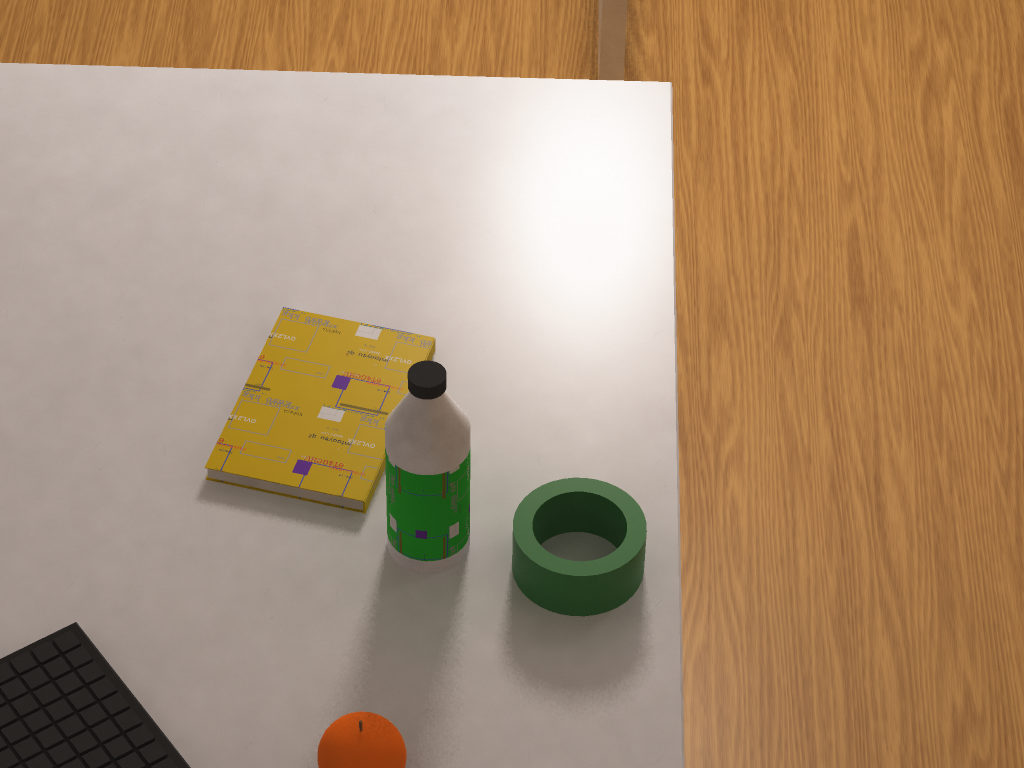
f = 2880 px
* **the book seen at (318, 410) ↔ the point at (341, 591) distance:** 19 centimetres
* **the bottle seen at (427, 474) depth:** 224 centimetres
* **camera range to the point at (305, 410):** 244 centimetres
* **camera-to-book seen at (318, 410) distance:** 244 centimetres
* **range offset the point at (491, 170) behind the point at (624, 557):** 41 centimetres
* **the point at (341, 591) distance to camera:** 231 centimetres
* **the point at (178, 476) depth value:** 240 centimetres
